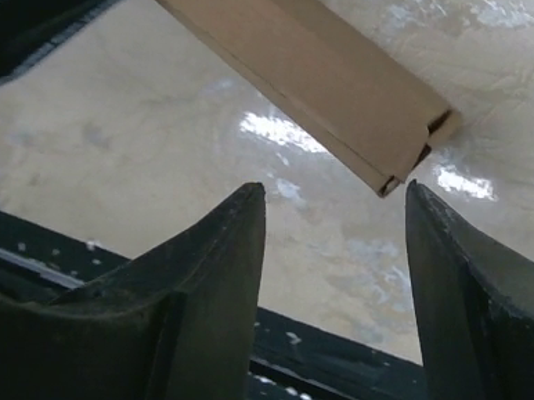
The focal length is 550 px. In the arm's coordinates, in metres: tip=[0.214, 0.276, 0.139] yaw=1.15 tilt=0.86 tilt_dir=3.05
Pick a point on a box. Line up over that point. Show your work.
Box: at (375, 116)
Where the gripper would land: (371, 174)
Error right in the image ≈ -0.001 m
Error up in the image ≈ 0.019 m
Image right, in the arm's axes = (cos(yaw), sin(yaw)) = (cos(1.15), sin(1.15)) = (0.408, 0.913)
Image up, in the arm's axes = (-sin(yaw), cos(yaw)) = (-0.913, 0.408)
Move = error right * image right + error up * image up = -0.001 * (0.408, 0.913) + 0.019 * (-0.913, 0.408) = (-0.018, 0.007) m
Goal = tip + move = (0.214, 0.276) + (-0.018, 0.007) = (0.196, 0.283) m
Distance to move = sqrt((-0.018)^2 + 0.007^2) = 0.019 m
Lined up before moving (within 0.02 m)? 0.019 < 0.02, so yes
